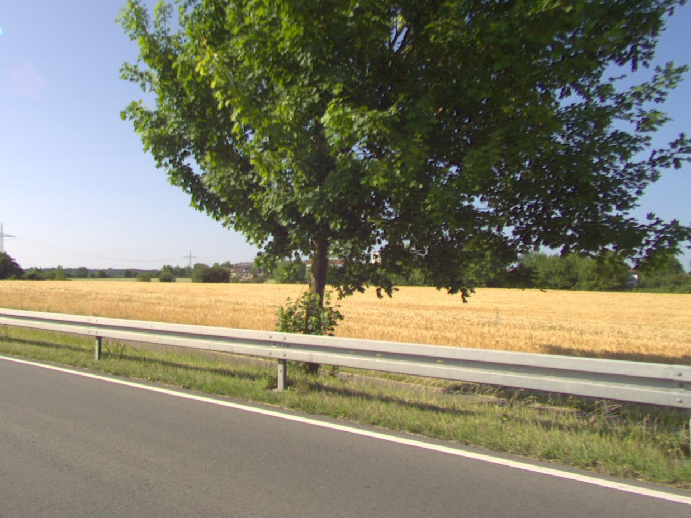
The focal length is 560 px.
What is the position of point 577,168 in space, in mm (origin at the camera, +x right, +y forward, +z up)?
(3143, 8248, 1214)

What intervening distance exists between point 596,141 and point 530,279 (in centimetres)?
233

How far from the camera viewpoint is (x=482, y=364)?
14980mm

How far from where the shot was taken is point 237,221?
10.7 meters

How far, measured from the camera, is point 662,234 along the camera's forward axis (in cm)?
892

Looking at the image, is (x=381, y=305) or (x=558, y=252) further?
(x=381, y=305)

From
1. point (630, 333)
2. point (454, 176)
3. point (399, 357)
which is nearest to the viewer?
point (454, 176)

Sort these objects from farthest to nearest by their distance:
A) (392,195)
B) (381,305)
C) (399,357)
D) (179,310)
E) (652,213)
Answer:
(381,305) > (179,310) > (399,357) > (652,213) > (392,195)

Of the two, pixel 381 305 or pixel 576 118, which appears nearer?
pixel 576 118

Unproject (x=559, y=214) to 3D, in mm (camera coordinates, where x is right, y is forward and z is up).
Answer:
(3220, 9104, 653)

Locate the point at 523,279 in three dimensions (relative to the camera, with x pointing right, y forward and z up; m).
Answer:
(2.86, 9.67, -0.33)

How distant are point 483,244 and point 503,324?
14179 millimetres

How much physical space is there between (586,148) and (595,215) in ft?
3.21

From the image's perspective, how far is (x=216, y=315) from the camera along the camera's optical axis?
74.8 ft

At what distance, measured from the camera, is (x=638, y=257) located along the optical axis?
9487mm

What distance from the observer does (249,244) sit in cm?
1033

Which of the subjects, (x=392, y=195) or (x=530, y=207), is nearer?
(x=392, y=195)

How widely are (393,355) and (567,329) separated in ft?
30.4

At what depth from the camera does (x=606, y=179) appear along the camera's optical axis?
28.3 ft

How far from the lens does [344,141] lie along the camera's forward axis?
21.2ft

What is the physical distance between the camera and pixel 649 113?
7.53 metres

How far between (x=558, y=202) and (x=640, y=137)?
189cm

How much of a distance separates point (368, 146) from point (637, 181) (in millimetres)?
4088
